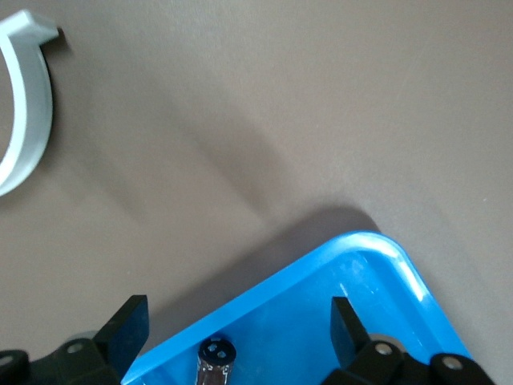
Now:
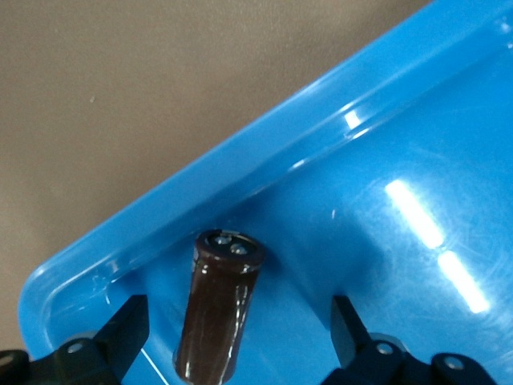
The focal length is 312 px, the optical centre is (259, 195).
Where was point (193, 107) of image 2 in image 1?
[189, 277]
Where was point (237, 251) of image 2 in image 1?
[220, 355]
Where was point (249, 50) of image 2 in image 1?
[219, 249]
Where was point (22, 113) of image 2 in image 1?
[83, 280]
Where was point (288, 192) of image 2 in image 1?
[244, 318]
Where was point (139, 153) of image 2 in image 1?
[158, 300]
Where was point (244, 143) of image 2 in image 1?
[221, 316]
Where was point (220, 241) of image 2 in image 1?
[210, 349]
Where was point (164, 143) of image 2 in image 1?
[173, 295]
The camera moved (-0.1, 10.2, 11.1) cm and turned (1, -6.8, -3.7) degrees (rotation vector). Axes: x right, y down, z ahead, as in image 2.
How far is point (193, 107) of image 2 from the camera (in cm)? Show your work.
Match in image 1: (189, 277)
Lens distortion: small
Corrected for the turn = (189, 277) rotated by (-1, 6.8, 3.7) degrees = (222, 278)
Disparity in y = 278 - 107 = 171 px
Pixels from centre = 278 - 195 = 83 px
Depth = (focal length * move down - pixels from centre * move ahead) / disparity = (312 * 10.2 - 83 * 11.1) / 171 = (3182.4 - 921.3) / 171 = 2261.1 / 171 = 13.2 cm
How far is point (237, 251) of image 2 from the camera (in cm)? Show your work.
Match in image 1: (220, 355)
Lens distortion: small
Corrected for the turn = (220, 355) rotated by (-1, 6.8, 3.7) degrees = (247, 359)
Disparity in y = 359 - 251 = 108 px
Pixels from centre = 359 - 195 = 164 px
Depth = (focal length * move down - pixels from centre * move ahead) / disparity = (312 * 10.2 - 164 * 11.1) / 108 = (3182.4 - 1820.4) / 108 = 1362 / 108 = 12.6 cm
